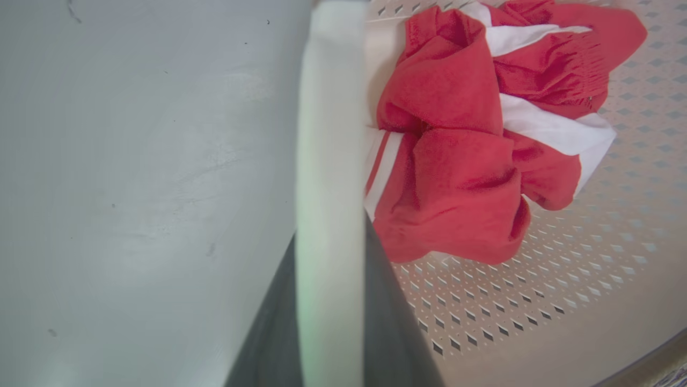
Q: What's the range from the camera to the garment at (472, 162)? Give it in centimeters.
A: 15.6 centimetres
Q: How much is the distance from the garment at (472, 162) to the point at (166, 18)? Give it in centimeters.
A: 23.6 centimetres
Q: Tell me the distance from the viewpoint to the basket wall at (536, 301). Give it in centimeters.
A: 20.0 centimetres
Q: Say how far the basket wall at (536, 301) is from the point at (435, 224). Give it in centimeters.
A: 12.1 centimetres
Q: Depth of the point at (166, 18) from the viewer? Give it in centimeters.
A: 18.7 centimetres
Q: Checking: how far is the point at (522, 274) from my camera right now? Give it in centimeters.
A: 22.2 centimetres
